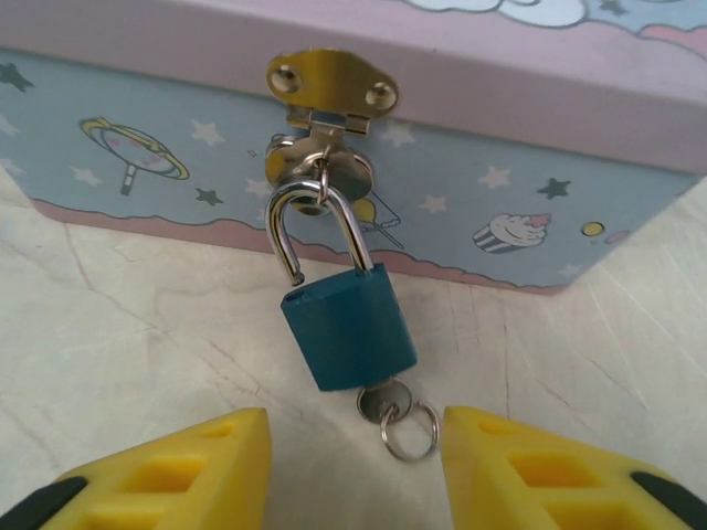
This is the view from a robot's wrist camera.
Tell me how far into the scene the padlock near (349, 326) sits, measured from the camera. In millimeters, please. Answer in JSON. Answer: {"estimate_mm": 93}
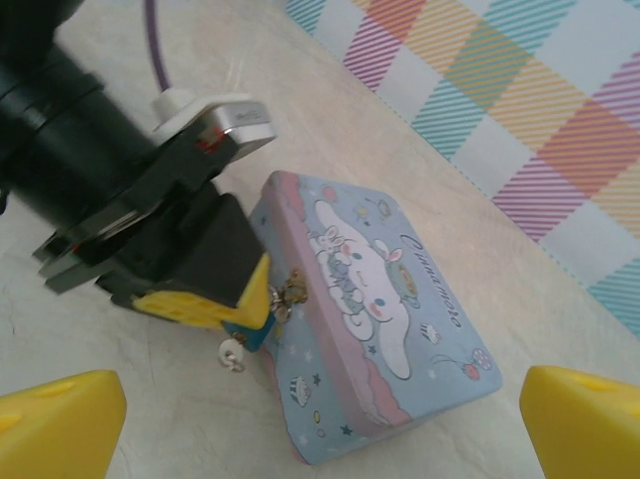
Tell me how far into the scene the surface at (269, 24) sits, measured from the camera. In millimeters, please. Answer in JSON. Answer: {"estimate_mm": 666}
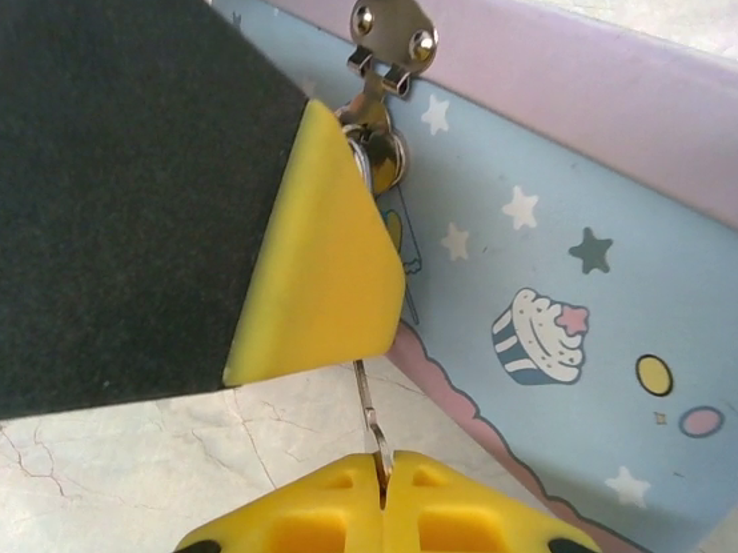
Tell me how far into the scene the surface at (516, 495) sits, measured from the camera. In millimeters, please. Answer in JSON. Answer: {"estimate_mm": 161}
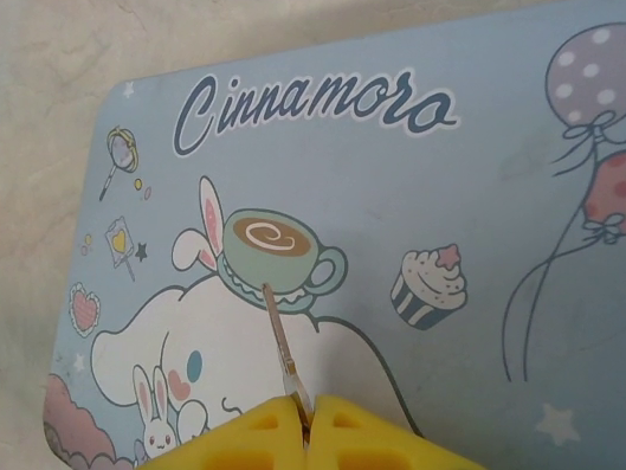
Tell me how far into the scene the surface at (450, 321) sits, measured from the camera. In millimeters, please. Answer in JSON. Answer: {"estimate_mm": 83}
